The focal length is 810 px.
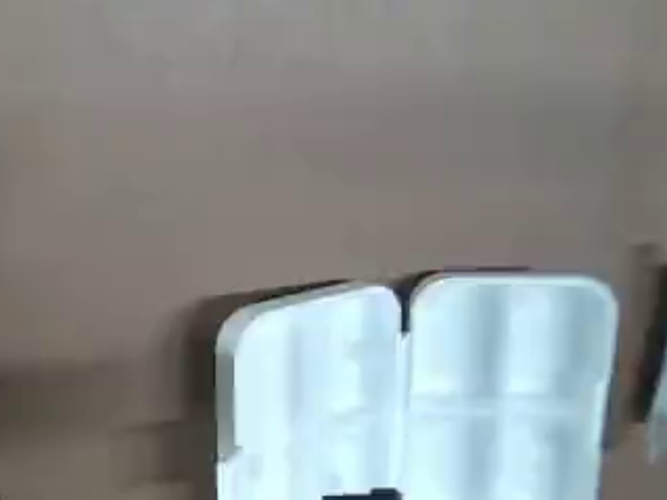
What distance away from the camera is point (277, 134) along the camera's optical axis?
28.3 centimetres

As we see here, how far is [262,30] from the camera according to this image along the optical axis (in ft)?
0.90

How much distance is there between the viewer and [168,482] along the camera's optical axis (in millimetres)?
296

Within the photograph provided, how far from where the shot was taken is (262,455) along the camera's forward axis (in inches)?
11.10

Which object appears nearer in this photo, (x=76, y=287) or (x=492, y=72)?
(x=76, y=287)

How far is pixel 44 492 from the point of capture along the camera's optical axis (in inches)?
10.93

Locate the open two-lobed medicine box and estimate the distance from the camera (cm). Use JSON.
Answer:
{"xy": [509, 402], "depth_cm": 32.4}

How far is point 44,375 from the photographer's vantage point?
0.880ft

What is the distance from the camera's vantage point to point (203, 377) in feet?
0.96

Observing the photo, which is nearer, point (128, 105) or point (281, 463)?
point (128, 105)

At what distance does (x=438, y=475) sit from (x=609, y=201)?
131 mm

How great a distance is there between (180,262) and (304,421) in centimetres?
7.2

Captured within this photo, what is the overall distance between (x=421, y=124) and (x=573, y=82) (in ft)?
0.22

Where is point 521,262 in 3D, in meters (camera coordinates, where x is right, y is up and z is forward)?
(0.073, -0.005, 0.337)

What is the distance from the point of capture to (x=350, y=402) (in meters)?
0.30

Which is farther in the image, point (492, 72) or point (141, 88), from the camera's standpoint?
point (492, 72)

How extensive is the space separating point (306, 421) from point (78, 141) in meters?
0.13

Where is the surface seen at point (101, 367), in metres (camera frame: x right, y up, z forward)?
(-0.082, -0.041, 0.276)
